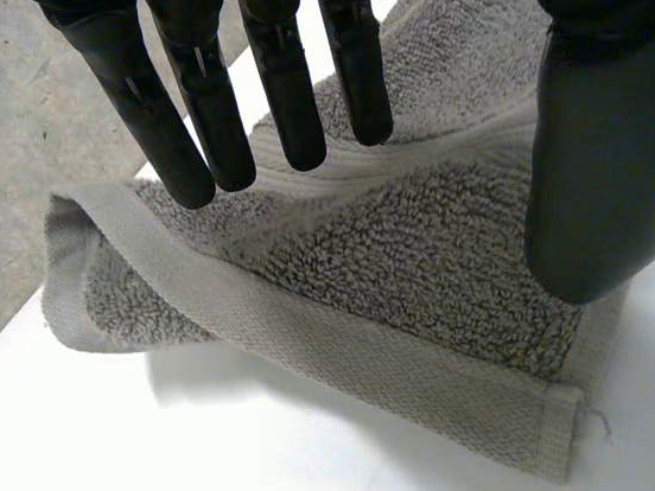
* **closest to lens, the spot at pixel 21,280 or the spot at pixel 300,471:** spot at pixel 300,471
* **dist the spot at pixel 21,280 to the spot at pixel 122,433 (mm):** 424
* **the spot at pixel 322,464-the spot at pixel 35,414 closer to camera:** spot at pixel 322,464
